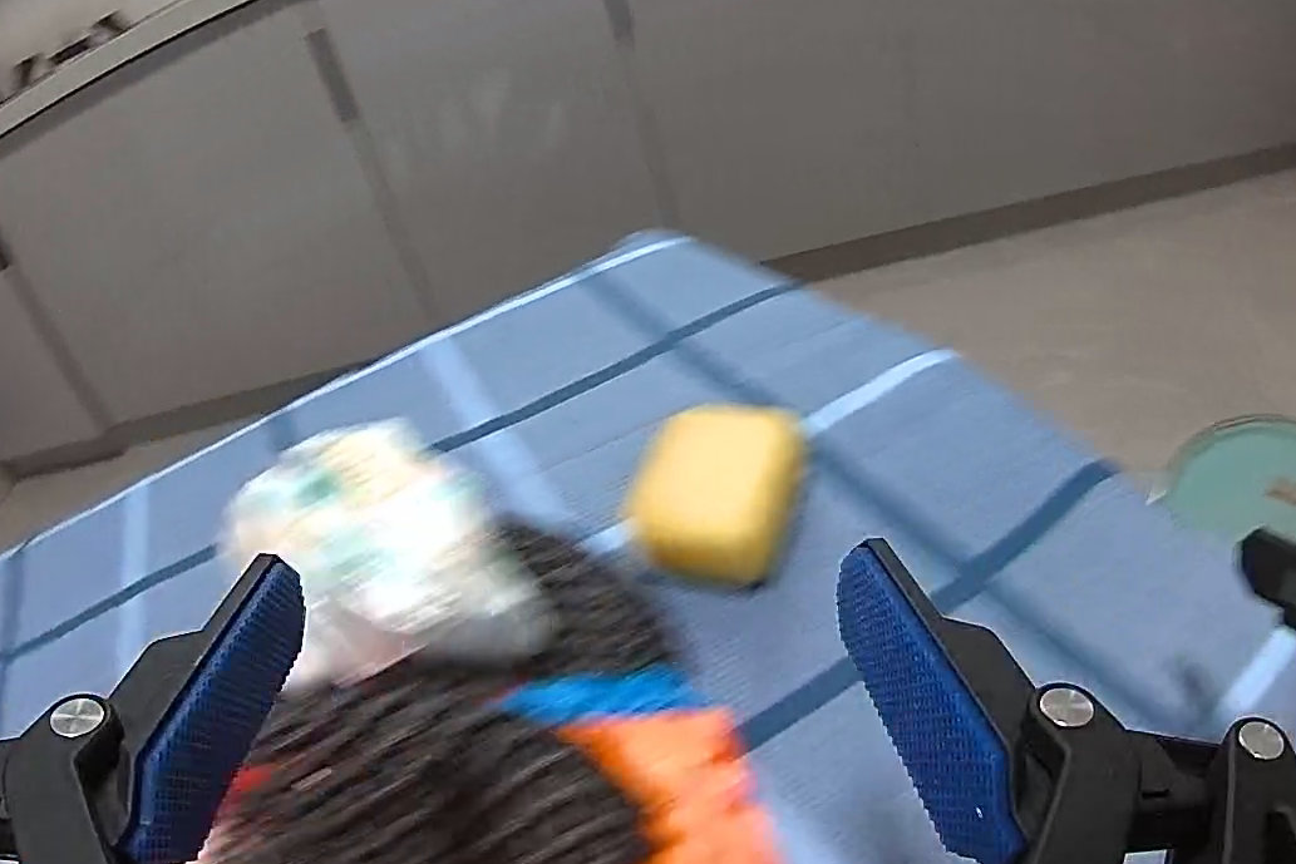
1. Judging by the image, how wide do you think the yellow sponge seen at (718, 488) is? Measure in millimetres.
Probably around 62 millimetres.
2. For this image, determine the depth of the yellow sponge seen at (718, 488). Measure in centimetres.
About 27.1 centimetres.
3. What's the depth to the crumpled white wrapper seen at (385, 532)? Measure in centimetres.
Somewhere near 22.8 centimetres.
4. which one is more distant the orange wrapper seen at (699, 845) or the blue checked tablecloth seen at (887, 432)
The blue checked tablecloth is the more distant one.
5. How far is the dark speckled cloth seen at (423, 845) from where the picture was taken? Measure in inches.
Roughly 5.9 inches from the viewpoint.
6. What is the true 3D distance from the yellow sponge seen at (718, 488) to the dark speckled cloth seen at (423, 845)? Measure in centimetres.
Around 16.3 centimetres.
